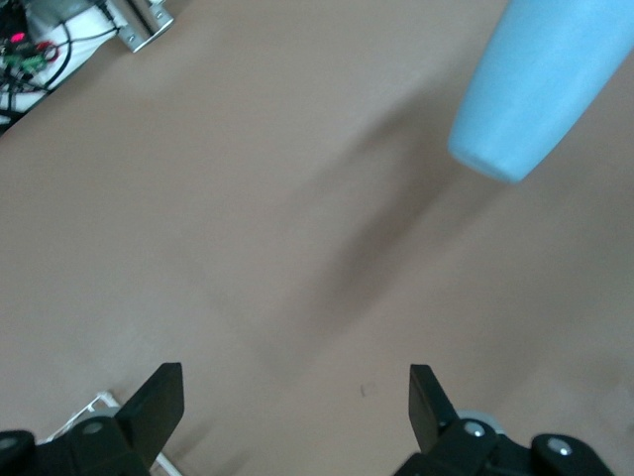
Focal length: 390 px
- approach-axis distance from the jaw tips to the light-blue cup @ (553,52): 9.7 centimetres
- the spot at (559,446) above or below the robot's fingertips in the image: Below
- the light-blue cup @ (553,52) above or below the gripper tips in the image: Above
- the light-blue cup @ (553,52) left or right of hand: Right
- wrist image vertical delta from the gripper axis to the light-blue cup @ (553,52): 17.7 centimetres up
